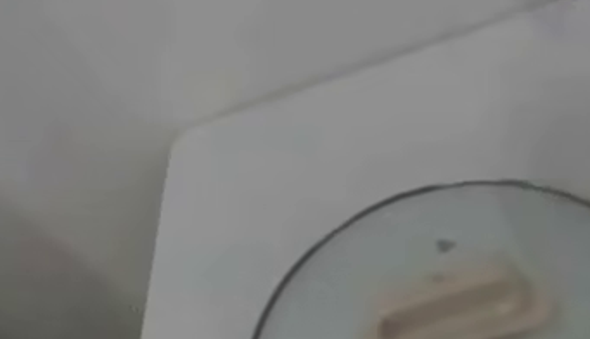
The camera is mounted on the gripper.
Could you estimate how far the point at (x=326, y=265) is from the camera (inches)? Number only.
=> 16.3
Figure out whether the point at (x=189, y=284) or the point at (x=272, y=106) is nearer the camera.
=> point at (x=189, y=284)
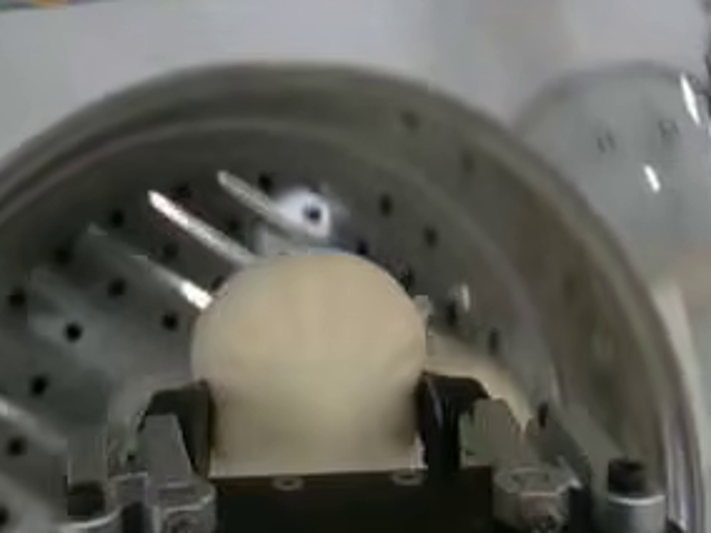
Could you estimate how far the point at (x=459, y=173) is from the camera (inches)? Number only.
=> 13.4
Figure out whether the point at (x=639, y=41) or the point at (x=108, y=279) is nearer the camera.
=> point at (x=108, y=279)
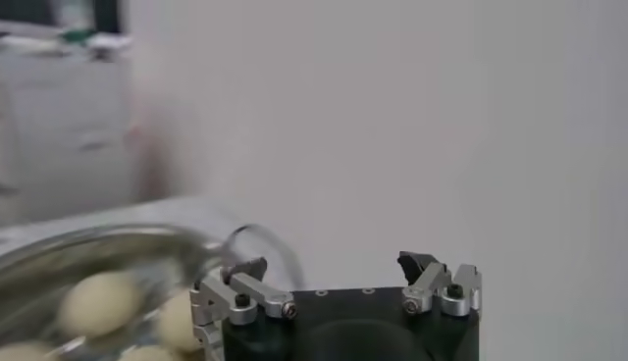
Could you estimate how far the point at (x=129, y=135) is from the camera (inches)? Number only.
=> 41.5
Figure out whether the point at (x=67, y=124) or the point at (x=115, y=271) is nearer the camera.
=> point at (x=115, y=271)
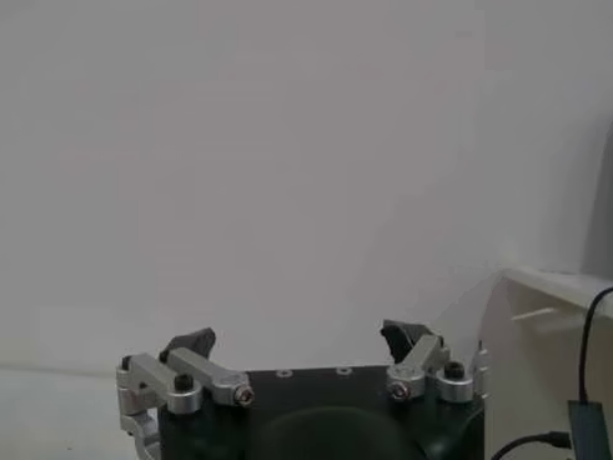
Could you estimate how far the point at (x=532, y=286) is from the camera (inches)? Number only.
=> 20.3
